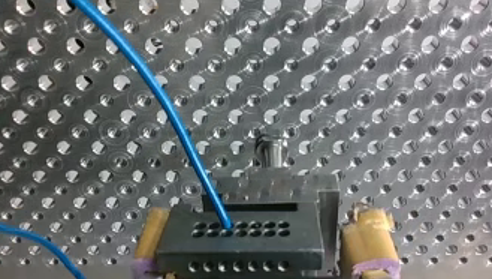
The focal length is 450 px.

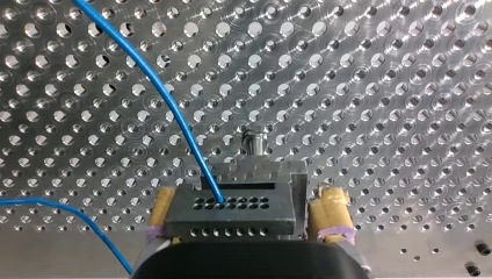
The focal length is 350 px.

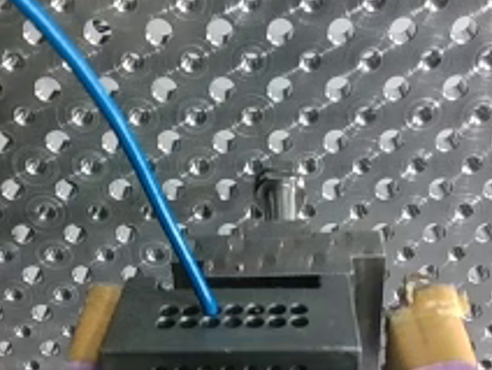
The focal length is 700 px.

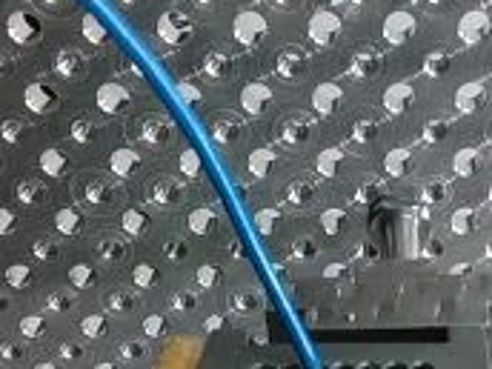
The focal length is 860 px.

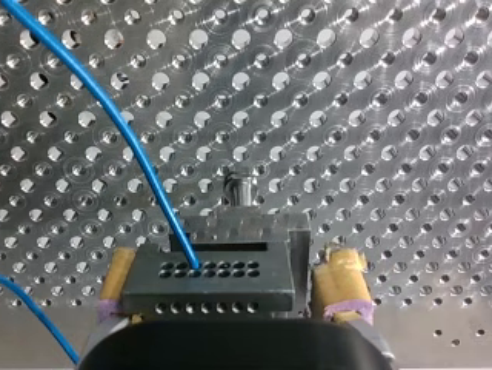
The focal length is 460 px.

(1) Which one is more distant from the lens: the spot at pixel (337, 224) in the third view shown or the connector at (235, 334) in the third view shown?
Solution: The spot at pixel (337, 224) in the third view shown
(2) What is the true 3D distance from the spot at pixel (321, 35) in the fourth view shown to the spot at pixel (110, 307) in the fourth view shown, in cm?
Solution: Approximately 11.6 cm
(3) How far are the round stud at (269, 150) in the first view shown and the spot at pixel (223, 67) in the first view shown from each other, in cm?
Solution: Approximately 5.2 cm
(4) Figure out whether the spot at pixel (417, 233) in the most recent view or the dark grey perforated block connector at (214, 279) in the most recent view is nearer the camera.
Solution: The dark grey perforated block connector at (214, 279) in the most recent view
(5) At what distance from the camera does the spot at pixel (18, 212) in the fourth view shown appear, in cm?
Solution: Approximately 27.4 cm
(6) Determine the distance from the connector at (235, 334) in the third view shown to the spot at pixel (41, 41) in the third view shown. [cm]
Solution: Approximately 15.7 cm
